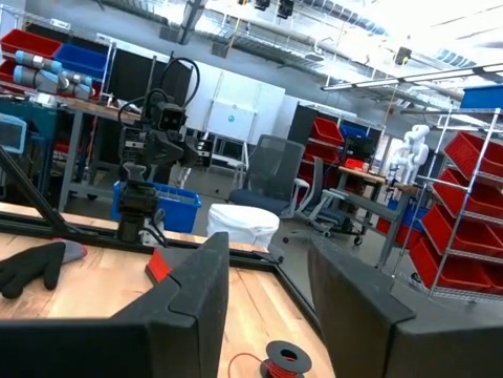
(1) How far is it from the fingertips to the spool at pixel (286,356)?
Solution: The spool at pixel (286,356) is 44.1 cm away.
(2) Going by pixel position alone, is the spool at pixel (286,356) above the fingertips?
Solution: No.
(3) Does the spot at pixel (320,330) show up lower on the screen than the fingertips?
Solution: Yes.
